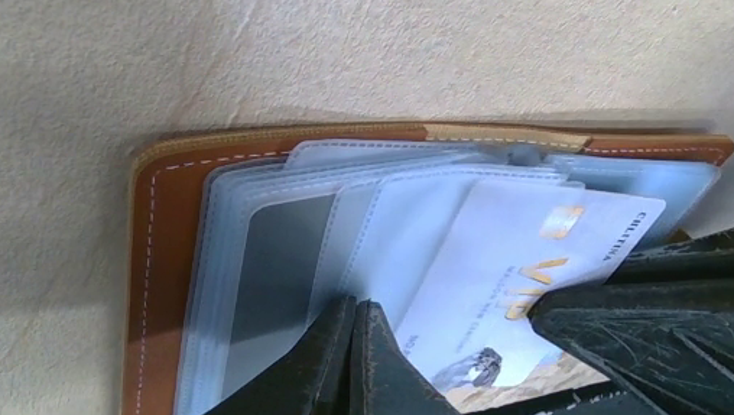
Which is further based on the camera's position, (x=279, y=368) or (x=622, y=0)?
(x=622, y=0)

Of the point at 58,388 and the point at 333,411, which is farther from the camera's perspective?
the point at 58,388

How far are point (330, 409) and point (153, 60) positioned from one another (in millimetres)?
58

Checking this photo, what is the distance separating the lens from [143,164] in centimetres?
10.4

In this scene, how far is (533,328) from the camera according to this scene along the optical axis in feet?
0.576

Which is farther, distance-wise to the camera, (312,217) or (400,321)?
(400,321)

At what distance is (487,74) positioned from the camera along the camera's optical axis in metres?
0.126

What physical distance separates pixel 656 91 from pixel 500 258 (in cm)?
5.8

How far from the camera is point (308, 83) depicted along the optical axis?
0.110 metres

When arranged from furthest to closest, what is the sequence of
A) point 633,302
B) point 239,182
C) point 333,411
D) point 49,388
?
point 633,302 > point 49,388 > point 239,182 > point 333,411

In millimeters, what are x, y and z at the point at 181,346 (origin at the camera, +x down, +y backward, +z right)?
(30, -134, -40)

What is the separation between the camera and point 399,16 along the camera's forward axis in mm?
107

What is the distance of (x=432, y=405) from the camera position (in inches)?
3.25

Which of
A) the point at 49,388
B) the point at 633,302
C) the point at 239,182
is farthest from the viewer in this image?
the point at 633,302

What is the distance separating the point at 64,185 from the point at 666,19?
0.418 ft

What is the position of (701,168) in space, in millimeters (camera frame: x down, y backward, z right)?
(-11, -166, 92)

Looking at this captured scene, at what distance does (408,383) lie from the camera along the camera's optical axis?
9.1 cm

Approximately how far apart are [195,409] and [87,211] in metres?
0.063

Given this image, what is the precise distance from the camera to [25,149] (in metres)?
0.097

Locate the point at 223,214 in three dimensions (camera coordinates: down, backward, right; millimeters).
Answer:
(1, -111, -25)

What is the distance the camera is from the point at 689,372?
17.0 centimetres

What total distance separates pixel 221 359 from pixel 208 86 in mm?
65

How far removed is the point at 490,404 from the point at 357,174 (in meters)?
0.192
